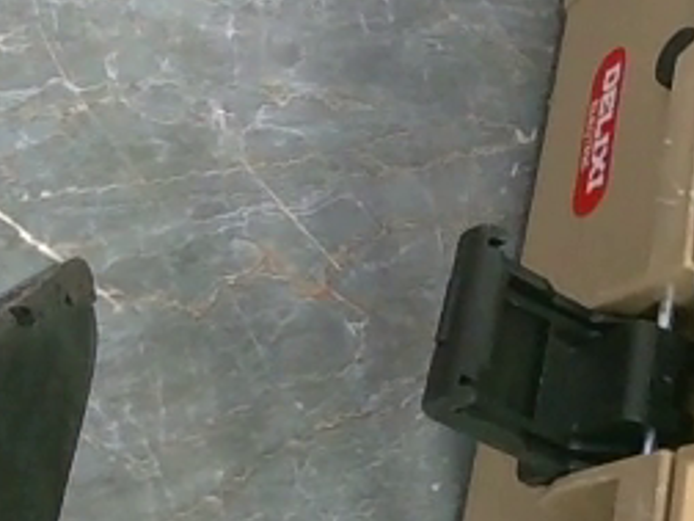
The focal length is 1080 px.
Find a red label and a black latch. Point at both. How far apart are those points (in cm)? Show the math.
Red label: pixel (610, 78), depth ≈ 40.7 cm
Black latch: pixel (568, 387), depth ≈ 28.8 cm
Difference across the image ≈ 9.6 cm
Depth difference = 40.7 - 28.8 = 11.9 cm
Total distance = √(difference across the image² + depth difference²) = √(9.6² + 11.9²) = 15.3 cm
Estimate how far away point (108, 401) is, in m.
0.378
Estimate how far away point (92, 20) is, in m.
0.429
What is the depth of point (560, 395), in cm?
28.7
